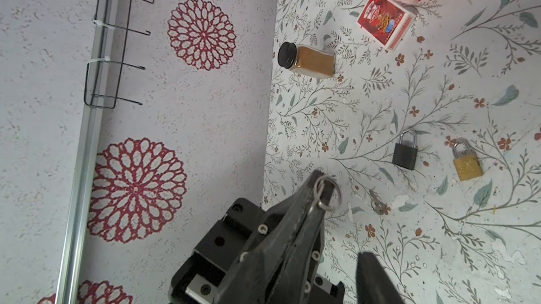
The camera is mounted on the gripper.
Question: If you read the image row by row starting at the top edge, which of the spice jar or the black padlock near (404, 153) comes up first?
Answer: The spice jar

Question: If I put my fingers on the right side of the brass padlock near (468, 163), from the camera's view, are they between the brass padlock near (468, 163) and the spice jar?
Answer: No

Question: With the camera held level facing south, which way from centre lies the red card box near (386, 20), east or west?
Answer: West

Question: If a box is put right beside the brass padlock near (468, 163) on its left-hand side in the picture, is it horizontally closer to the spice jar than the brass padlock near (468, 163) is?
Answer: Yes

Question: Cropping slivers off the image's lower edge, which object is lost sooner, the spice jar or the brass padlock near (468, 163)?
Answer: The brass padlock

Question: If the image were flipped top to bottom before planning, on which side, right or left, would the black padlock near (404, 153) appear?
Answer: Right

